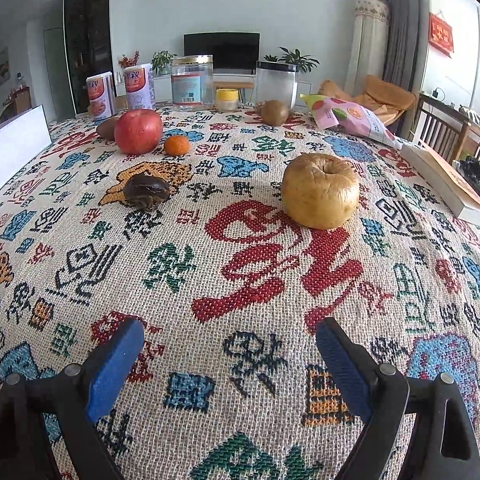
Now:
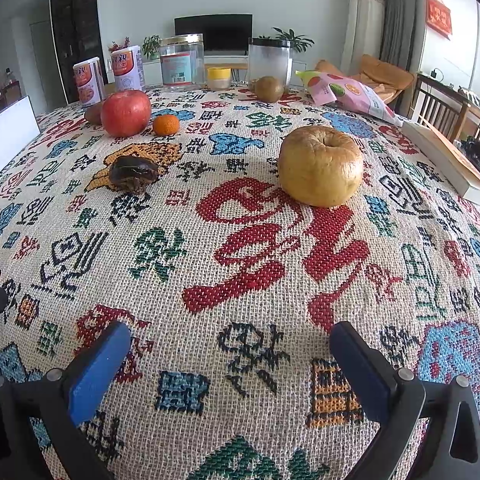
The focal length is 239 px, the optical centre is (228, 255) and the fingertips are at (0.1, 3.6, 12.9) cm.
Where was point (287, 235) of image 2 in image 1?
[287, 254]
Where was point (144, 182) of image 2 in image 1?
[157, 200]
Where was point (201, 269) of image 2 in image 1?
[209, 283]
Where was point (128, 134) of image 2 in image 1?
[140, 152]
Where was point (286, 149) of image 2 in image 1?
[288, 175]
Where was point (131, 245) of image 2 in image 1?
[145, 258]
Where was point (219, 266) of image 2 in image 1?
[225, 281]
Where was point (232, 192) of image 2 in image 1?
[238, 214]
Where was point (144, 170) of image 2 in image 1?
[158, 189]
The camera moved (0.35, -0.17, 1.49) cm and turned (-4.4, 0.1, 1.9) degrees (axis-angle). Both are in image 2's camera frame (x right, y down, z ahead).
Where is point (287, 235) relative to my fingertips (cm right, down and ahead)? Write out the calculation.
Same point in image 1: (287, 254)
Lens distortion: small
With the camera's turn undone = (287, 254) rotated by (4.4, -0.1, -1.9) degrees = (286, 234)
Parallax in x = 286 - 287 = -1 px, too small to triangulate
Depth ≈ 14.9 cm
Right of the camera = (x - centre x) · depth / focal length = (287 - 228) · 14.9 / 239 = 3.7 cm
Down from the camera = (y - centre y) · depth / focal length = (235 - 255) · 14.9 / 239 = -1.2 cm
Offset = (right, down, depth) - fingertips = (3.7, -1.2, 14.9) - (0.1, 3.6, 12.9) = (3.6, -4.8, 2.0) cm
Between the fingers? no
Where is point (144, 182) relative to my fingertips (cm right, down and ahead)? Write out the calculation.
Same point in image 1: (157, 200)
Lens distortion: small
With the camera's turn undone = (157, 200) rotated by (4.4, -0.1, -1.9) degrees = (153, 183)
Parallax in x = 153 - 144 = 9 px, too small to triangulate
Depth ≈ 17.2 cm
Right of the camera ≈ -6.5 cm
Down from the camera ≈ -5.7 cm
Offset = (right, down, depth) - fingertips = (-6.5, -5.7, 17.2) - (0.1, 3.6, 12.9) = (-6.6, -9.3, 4.3) cm
Between the fingers? no
